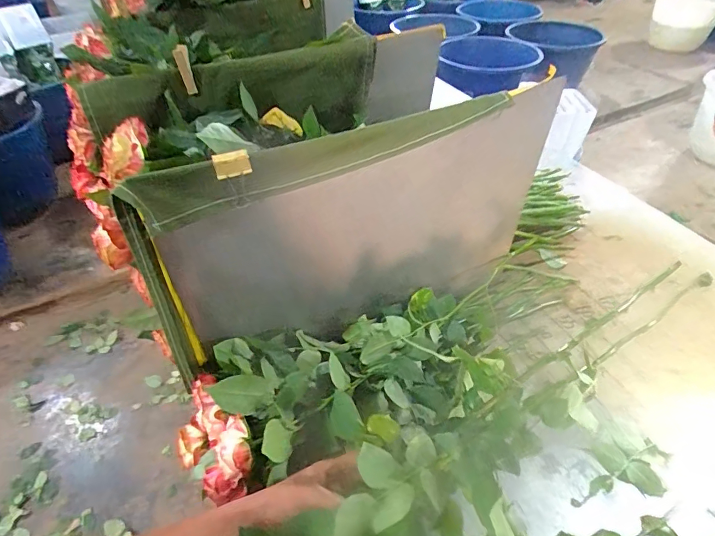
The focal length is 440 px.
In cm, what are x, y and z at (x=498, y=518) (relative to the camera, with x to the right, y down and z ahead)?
(11.6, 20.5, 35.9)

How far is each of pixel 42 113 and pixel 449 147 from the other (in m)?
2.523

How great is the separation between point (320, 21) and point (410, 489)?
975mm

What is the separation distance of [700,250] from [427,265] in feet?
2.194

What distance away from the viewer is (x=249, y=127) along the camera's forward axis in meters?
0.633

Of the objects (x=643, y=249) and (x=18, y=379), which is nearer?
(x=643, y=249)

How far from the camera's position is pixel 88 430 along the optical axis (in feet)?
4.714

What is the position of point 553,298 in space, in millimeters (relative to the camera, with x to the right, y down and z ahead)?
(351, 55, 781)

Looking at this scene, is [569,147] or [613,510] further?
[569,147]

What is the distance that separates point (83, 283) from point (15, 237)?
0.355 meters

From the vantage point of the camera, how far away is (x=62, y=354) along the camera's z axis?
1654mm

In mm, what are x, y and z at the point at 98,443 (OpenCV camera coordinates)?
(-836, 565, 1407)

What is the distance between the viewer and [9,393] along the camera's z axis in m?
1.539

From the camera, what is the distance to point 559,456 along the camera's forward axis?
58.6 centimetres

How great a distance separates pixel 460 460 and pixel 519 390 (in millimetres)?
104

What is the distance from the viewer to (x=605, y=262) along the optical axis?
2.833ft

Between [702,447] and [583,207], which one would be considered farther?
[583,207]

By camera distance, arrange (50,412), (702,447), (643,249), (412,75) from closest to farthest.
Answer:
(702,447) → (412,75) → (643,249) → (50,412)

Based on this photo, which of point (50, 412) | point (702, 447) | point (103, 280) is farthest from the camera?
point (103, 280)

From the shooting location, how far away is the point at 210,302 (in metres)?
0.515

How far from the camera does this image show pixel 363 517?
0.389 metres

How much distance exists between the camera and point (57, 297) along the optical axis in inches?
71.87

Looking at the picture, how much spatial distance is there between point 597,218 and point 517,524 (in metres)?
0.683
